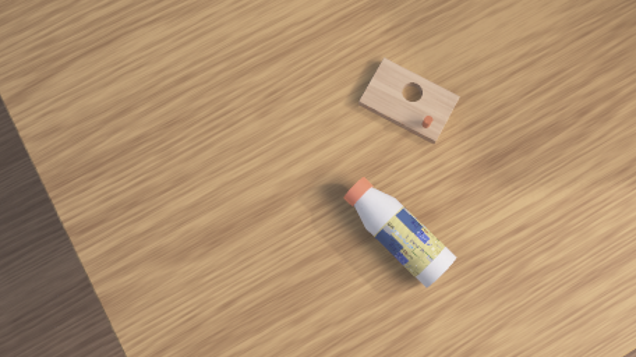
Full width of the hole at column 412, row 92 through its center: 0.9 inches
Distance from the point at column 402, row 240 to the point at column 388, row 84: 6.9 inches
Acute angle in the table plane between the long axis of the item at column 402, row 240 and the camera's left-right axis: 45 deg
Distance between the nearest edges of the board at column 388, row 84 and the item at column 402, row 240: 2.9 inches
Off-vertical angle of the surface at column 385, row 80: 90 deg
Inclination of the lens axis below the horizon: 77 deg
